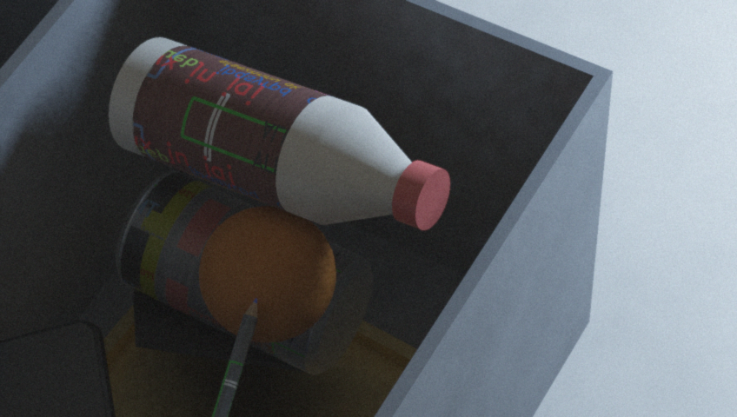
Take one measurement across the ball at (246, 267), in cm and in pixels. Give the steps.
True span: about 6.6 cm
Edges: (202, 251), (330, 299)
Span in the image = sqrt((330 - 202)^2 + (299 - 251)^2) = 137 px
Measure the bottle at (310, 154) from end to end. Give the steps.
True span: about 17.6 cm
Edges: (114, 84), (445, 203)
Span in the image = sqrt((445 - 114)^2 + (203 - 84)^2) = 352 px
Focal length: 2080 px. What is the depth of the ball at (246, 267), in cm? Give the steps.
Depth = focal length * true span / span in the image = 2080 * 6.6 / 137 = 100.2 cm
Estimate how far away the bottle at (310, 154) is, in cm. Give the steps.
Depth = focal length * true span / span in the image = 2080 * 17.6 / 352 = 104.0 cm
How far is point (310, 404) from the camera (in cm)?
113.5
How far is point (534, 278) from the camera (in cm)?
101.2
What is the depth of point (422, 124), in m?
1.093
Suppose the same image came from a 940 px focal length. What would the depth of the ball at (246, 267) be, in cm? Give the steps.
Depth = focal length * true span / span in the image = 940 * 6.6 / 137 = 45.3 cm
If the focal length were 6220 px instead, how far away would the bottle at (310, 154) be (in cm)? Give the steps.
Depth = focal length * true span / span in the image = 6220 * 17.6 / 352 = 311.0 cm
